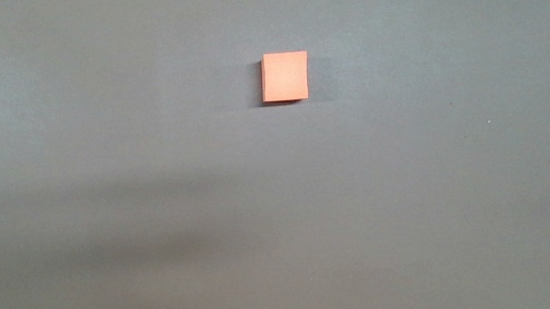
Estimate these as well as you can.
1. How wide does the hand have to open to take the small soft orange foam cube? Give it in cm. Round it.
6 centimetres
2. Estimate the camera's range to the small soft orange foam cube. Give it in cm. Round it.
54 centimetres
